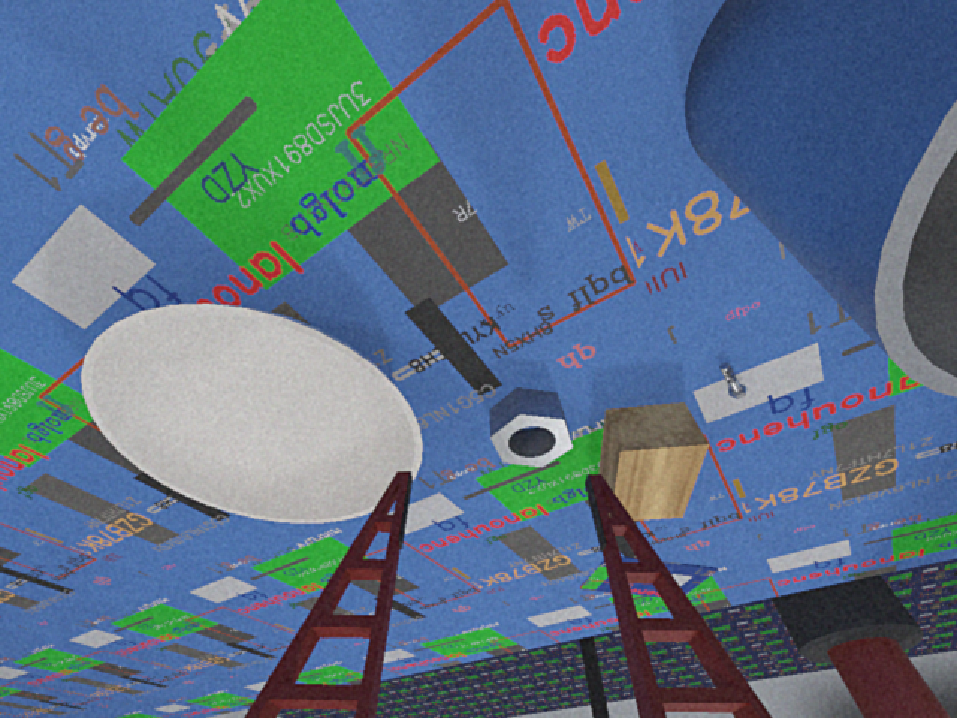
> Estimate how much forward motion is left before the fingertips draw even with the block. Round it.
1 inch
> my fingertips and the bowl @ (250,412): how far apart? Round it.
5 inches
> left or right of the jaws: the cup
Right
